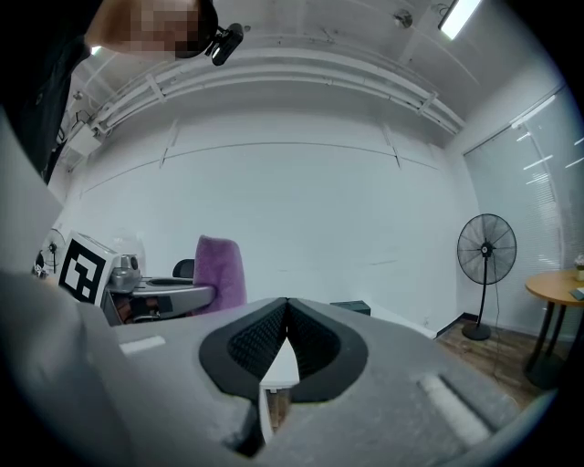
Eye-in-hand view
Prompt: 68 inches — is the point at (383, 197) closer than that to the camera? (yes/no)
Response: yes

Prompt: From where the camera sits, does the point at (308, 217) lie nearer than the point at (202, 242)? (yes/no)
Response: no

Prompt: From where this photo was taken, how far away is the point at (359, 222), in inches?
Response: 40.1 inches

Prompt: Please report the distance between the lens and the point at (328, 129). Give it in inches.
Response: 43.9 inches

